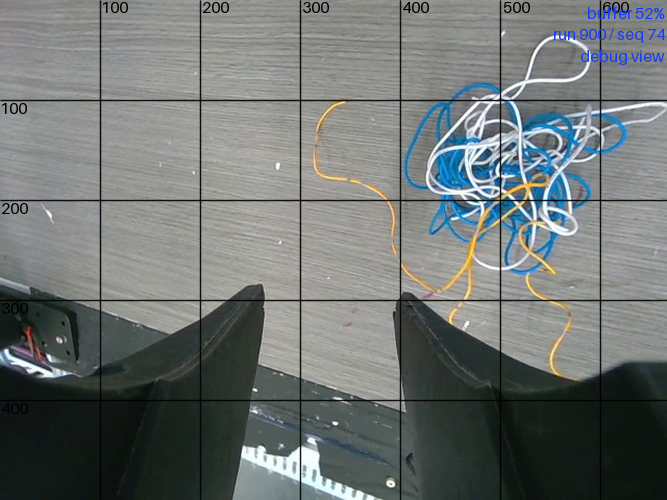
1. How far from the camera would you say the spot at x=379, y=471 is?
around 14.7 inches
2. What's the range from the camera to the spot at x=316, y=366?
around 14.3 inches
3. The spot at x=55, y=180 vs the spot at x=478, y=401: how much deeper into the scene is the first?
around 13.4 inches
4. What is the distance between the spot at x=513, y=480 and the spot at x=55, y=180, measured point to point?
around 18.6 inches
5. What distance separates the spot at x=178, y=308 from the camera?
around 15.8 inches
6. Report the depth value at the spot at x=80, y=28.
around 13.2 inches
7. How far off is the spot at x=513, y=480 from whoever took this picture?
around 2.3 inches
